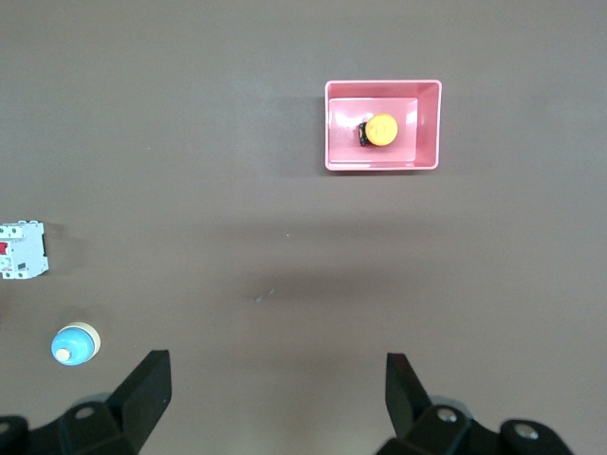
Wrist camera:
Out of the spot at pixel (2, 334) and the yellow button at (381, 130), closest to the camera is the yellow button at (381, 130).
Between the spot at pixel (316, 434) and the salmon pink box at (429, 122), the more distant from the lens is the spot at pixel (316, 434).
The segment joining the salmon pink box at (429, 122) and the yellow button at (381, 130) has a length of 8.3 centimeters.
